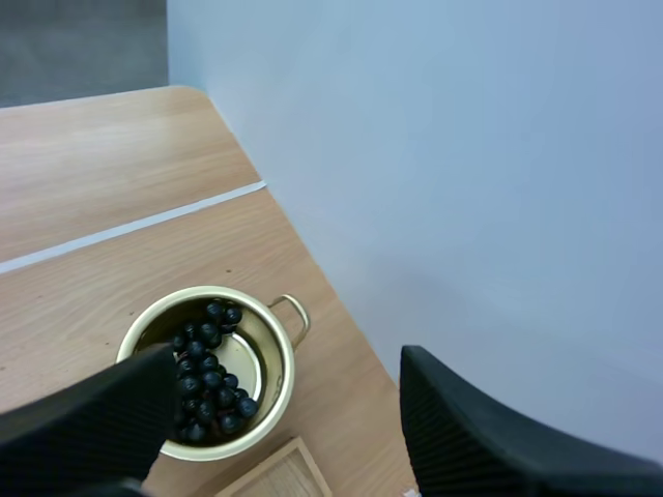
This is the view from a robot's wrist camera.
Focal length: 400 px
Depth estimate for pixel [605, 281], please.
26.9 cm
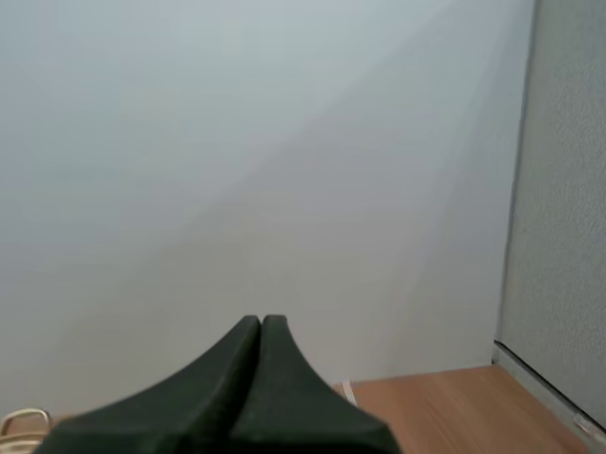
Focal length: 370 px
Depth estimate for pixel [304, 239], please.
52.4 cm
